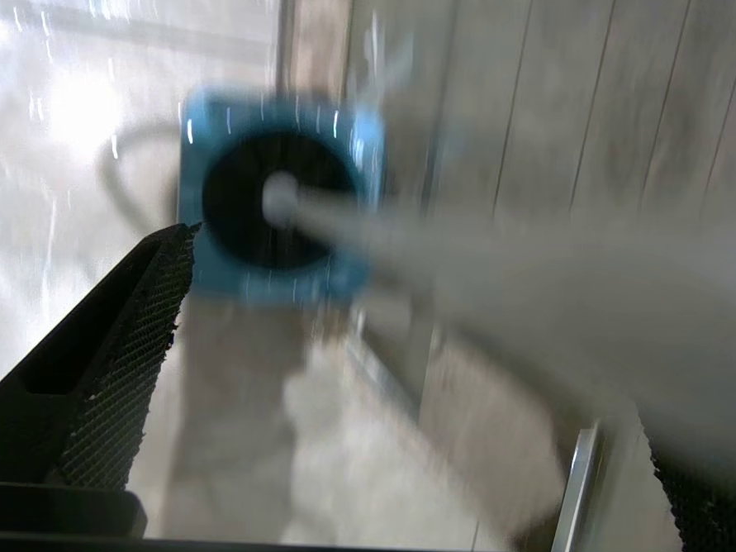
**Question:** I want to know how far the point at (339, 497) is from the camera. I need it in meters. A rough figure will do.
**Answer:** About 0.51 m.

**Question:** Please report the distance between the lens and the point at (686, 95). I need it in meters. A rough figure will do.
**Answer:** Approximately 0.49 m.

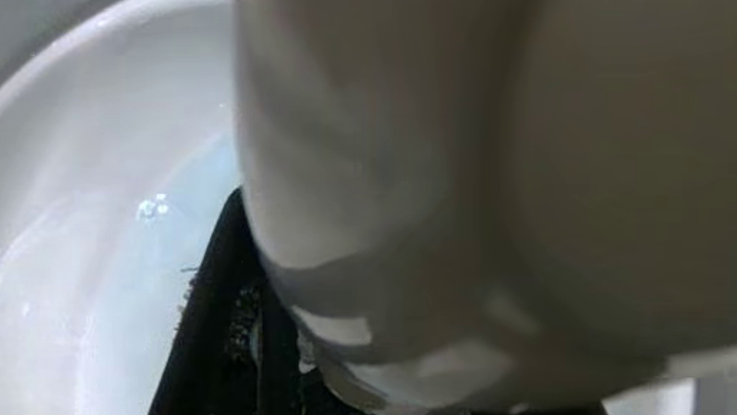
**Question:** I want to know how far the point at (181, 135) is from the camera. I need it in meters. A rough figure will do.
**Answer:** About 0.36 m.

**Question:** Please report the distance between the lens and the point at (20, 196). I need it in meters. A rough figure will do.
**Answer:** Approximately 0.34 m.

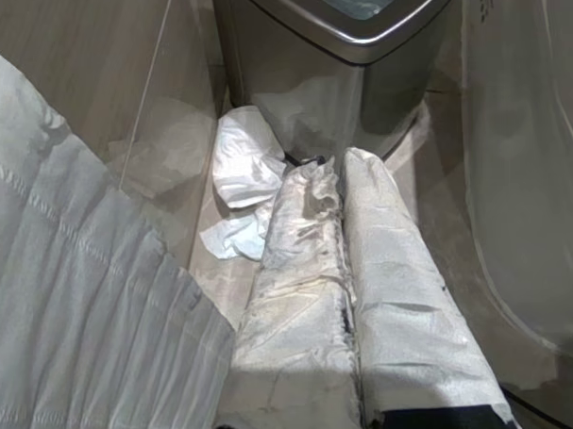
**Question:** I want to know how far the point at (413, 167) is from the camera. I need it in meters. A rough figure will do.
**Answer:** About 0.78 m.

**Question:** Please report the distance between the lens and the point at (559, 351). I need it in meters. A rough figure will do.
**Answer:** Approximately 0.71 m.

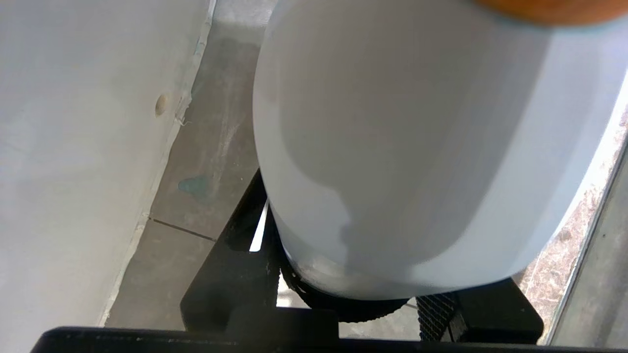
**Question:** I want to know how far the point at (257, 42) is from the camera. I need it in meters. A rough figure will do.
**Answer:** About 0.27 m.

**Question:** Please report the distance between the lens and the point at (132, 194). I need it in meters. A rough figure will do.
**Answer:** Approximately 0.24 m.

